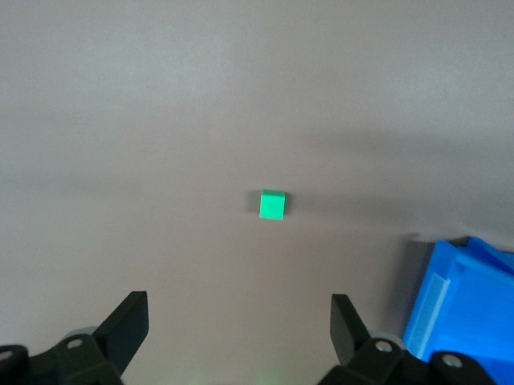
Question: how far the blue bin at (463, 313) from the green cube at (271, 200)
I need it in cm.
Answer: ~38.9 centimeters

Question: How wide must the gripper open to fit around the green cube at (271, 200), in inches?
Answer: 1.4 inches

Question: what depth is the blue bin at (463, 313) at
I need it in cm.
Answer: The blue bin at (463, 313) sits about 52.8 centimeters away.

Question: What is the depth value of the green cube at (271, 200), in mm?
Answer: 463 millimeters or so.

